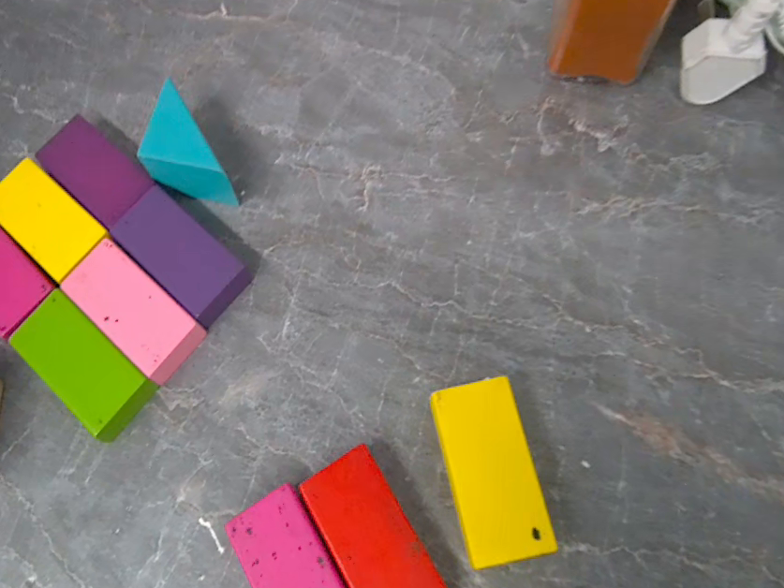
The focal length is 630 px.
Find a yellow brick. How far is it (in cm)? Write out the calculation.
Pixel: (498, 495)
Endpoints: (450, 484), (532, 461)
Size in the image = sqrt((532 - 450)^2 + (484 - 461)^2) = 85 px
Actual size: about 3.1 cm
Distance from the camera = focal length * actual size / size in the image = 630 * 3.1 / 85 = 23.0 cm
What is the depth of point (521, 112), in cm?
29.8
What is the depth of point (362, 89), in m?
0.312
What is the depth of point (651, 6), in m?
0.253
